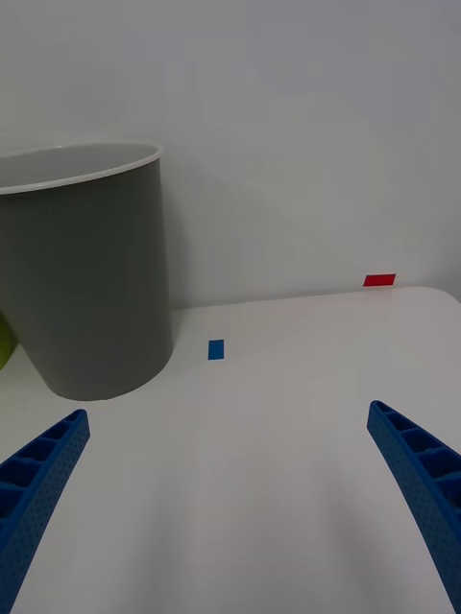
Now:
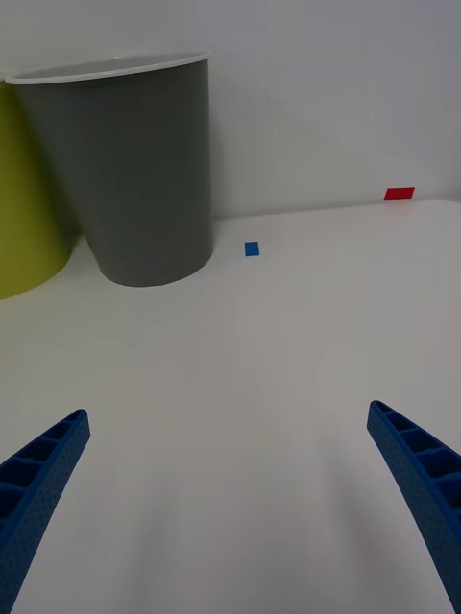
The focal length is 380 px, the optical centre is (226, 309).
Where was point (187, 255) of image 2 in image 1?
[139, 364]
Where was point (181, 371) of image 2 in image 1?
[113, 537]
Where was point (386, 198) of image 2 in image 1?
[365, 284]
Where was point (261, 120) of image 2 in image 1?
[227, 207]
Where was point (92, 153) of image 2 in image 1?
[15, 266]
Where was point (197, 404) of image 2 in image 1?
[124, 597]
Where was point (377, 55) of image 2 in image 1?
[350, 145]
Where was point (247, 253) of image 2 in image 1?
[210, 356]
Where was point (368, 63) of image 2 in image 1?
[340, 153]
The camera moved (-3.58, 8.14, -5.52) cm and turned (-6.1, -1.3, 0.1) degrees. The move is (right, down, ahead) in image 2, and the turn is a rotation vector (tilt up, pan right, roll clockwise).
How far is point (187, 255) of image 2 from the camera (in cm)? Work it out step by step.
In image 1: (139, 364)
Lens distortion: small
Corrected for the turn = (139, 364) rotated by (6.1, 1.3, -0.1) degrees = (149, 323)
Parallax in y = 323 − 255 = 68 px
Pixels from centre = 323 − 309 = 14 px
Depth = (focal length × move down − pixels from centre × move ahead) ÷ parallax = (380 × 8.14 − 14 × (-5.52)) ÷ 68 = (3093.2 − (-77.28)) ÷ 68 = 3170.48 ÷ 68 = 46.6 cm
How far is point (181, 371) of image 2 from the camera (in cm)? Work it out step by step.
In image 1: (113, 537)
Lens distortion: small
Corrected for the turn = (113, 537) rotated by (6.1, 1.3, -0.1) degrees = (129, 484)
Parallax in y = 484 − 371 = 113 px
Pixels from centre = 484 − 309 = 175 px
Depth = (focal length × move down − pixels from centre × move ahead) ÷ parallax = (380 × 8.14 − 175 × (-5.52)) ÷ 113 = (3093.2 − (-966)) ÷ 113 = 4059.2 ÷ 113 = 35.9 cm
